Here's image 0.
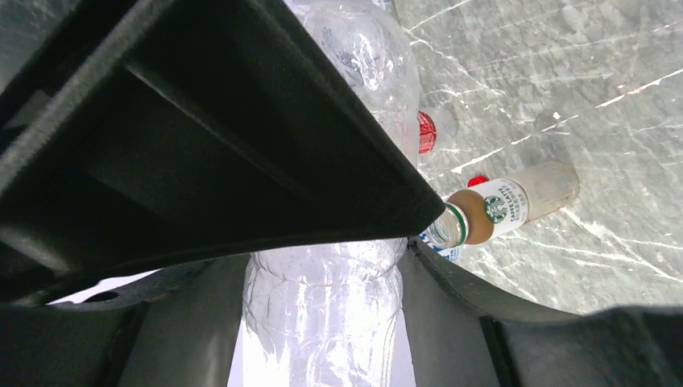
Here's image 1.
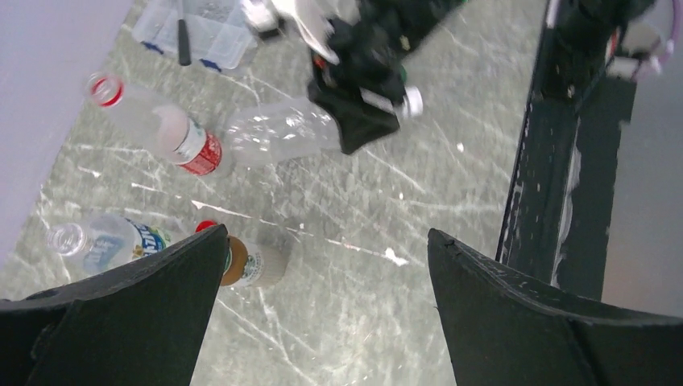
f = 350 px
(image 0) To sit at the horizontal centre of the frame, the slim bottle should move left.
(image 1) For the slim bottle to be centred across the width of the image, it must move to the right.
